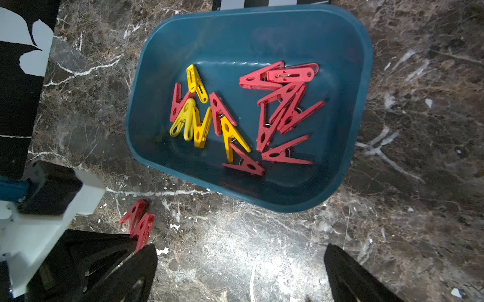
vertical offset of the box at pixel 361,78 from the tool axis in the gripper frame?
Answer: Up: 7.9 cm
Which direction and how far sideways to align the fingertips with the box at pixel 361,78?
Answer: Right: 9.0 cm
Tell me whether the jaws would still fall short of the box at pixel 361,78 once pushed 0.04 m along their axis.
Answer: Yes
